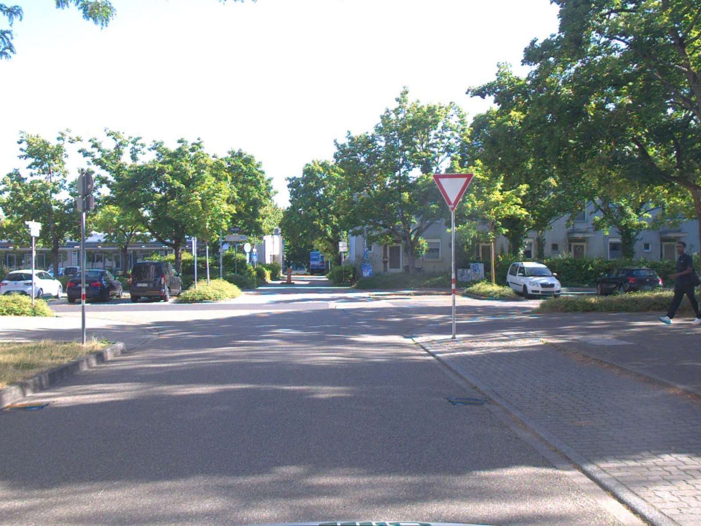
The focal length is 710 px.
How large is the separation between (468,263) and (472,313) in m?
22.2

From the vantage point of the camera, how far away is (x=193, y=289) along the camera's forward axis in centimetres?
3286

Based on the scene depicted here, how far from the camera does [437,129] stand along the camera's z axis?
40.5 metres

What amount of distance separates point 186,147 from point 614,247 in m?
32.4

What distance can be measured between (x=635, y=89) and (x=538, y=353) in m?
10.8

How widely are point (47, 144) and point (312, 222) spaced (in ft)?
113

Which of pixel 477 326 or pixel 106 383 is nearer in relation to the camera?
pixel 106 383

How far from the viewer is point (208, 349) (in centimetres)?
1321

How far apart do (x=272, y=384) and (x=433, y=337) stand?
6417 mm

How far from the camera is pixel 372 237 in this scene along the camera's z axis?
45.5 metres

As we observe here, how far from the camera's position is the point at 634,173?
17.7 m

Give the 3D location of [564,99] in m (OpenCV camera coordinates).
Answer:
(5.15, -3.76, 17.14)

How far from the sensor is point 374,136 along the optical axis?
4076cm

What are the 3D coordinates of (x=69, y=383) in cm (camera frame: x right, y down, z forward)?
(-390, 159, 976)

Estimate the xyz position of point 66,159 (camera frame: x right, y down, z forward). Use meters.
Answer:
(-17.04, -5.89, 42.08)

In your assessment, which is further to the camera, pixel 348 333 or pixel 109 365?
pixel 348 333

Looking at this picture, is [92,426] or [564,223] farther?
[564,223]

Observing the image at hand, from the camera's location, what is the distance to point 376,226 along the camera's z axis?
46692mm

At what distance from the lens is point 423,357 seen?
12095mm

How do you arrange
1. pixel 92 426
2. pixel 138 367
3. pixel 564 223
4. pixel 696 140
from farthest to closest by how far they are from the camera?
pixel 564 223
pixel 696 140
pixel 138 367
pixel 92 426

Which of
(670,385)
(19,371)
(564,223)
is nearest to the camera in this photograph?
(670,385)

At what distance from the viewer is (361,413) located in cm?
747

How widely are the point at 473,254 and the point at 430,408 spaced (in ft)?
149
